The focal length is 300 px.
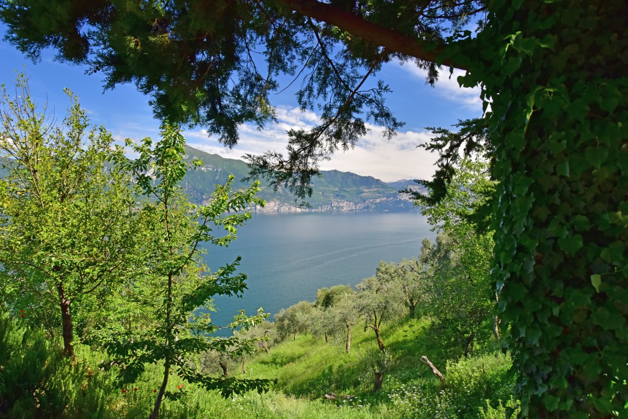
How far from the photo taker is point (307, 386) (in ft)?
53.7

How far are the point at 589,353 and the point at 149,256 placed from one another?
4.41 meters

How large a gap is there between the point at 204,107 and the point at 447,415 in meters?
8.04

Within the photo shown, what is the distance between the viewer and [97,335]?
4.26 m

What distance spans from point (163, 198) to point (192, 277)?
5.03 metres

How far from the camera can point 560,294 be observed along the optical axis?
1.62 metres

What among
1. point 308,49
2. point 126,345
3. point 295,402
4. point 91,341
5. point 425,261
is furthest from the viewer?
point 425,261

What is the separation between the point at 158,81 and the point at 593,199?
3613 millimetres

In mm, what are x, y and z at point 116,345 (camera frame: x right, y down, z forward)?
(-2534, 1748, 3850)

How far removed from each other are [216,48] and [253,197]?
73.2 inches

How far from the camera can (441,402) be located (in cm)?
775

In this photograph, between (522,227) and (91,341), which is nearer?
(522,227)

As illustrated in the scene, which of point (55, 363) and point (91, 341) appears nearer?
point (55, 363)

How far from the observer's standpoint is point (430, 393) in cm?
876

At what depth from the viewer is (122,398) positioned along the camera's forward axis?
5137 millimetres

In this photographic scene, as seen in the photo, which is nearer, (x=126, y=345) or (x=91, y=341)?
(x=126, y=345)

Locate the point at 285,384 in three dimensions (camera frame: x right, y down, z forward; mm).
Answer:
(-1713, 10515, 18031)

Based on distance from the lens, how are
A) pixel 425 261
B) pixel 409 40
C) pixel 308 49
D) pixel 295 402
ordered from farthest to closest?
1. pixel 425 261
2. pixel 295 402
3. pixel 308 49
4. pixel 409 40

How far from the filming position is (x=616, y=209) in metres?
1.59

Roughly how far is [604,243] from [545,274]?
1.07 ft

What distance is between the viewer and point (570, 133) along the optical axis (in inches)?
64.1

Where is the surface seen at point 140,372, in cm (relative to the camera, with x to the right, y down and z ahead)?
(-225, 211, 389)

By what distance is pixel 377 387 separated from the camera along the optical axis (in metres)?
11.9
